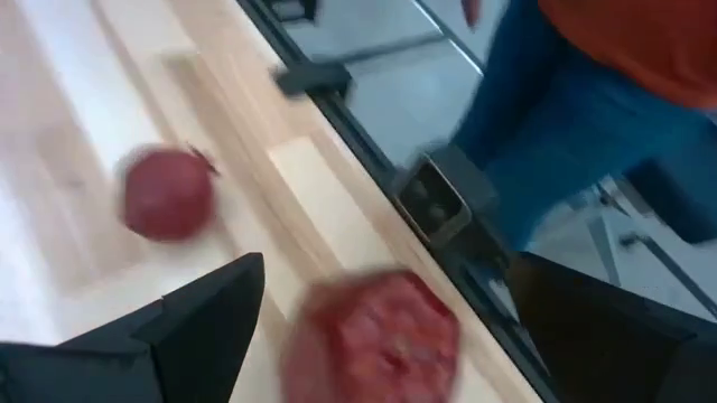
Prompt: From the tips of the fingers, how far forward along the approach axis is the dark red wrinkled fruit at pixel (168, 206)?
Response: The forward offset of the dark red wrinkled fruit at pixel (168, 206) from the gripper's fingertips along the tool axis is 6.2 cm.

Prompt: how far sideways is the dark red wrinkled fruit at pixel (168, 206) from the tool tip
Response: The TCP must translate sideways to align with the dark red wrinkled fruit at pixel (168, 206), by 10.0 cm to the left.

